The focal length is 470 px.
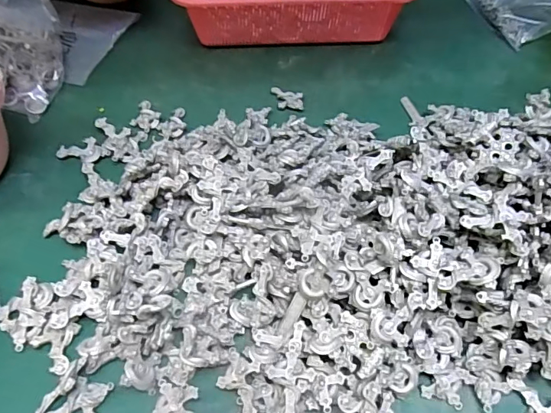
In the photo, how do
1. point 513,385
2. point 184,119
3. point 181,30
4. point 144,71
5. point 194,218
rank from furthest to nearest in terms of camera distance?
point 181,30
point 144,71
point 184,119
point 194,218
point 513,385

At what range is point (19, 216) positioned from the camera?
0.44 meters

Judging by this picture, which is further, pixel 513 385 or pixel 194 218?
pixel 194 218

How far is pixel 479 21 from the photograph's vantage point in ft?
2.15

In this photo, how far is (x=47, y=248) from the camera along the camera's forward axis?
1.361 ft

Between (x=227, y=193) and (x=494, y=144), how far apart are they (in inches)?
9.00

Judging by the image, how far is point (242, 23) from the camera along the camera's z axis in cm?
61.1

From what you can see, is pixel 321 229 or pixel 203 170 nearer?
pixel 321 229

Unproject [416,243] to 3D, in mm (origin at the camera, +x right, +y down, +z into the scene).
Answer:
(105, 28, 347)

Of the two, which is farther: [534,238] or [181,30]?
[181,30]

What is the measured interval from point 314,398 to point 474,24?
22.24 inches

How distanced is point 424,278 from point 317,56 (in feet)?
1.20

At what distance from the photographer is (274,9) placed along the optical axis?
63.3 centimetres

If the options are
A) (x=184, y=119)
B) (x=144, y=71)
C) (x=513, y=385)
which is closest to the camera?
(x=513, y=385)

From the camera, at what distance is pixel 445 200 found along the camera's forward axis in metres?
0.36

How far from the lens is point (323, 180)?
414 mm

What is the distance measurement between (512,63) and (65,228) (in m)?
0.56

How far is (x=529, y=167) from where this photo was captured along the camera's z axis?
36.0cm

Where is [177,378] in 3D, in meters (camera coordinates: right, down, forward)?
(-0.071, 0.124, 0.339)

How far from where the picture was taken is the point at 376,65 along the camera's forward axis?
1.946 feet

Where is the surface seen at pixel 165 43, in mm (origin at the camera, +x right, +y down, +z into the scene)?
(-143, -214, 615)

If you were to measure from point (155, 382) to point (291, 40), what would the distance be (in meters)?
0.46

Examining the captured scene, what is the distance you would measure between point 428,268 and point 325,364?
10.3 centimetres
